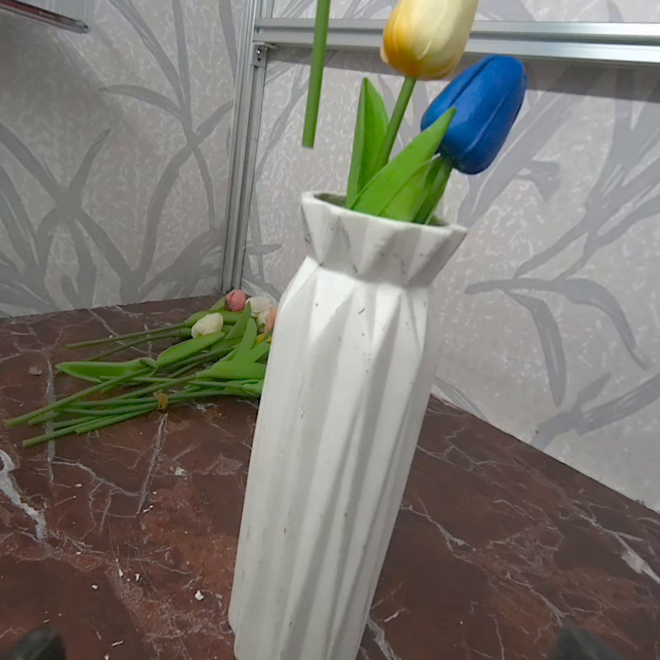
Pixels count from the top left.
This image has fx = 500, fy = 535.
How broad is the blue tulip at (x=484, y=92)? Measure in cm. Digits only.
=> 3.0
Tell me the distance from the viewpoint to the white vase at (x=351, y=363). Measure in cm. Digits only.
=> 20.4
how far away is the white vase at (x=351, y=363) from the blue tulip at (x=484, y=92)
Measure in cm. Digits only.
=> 11.1
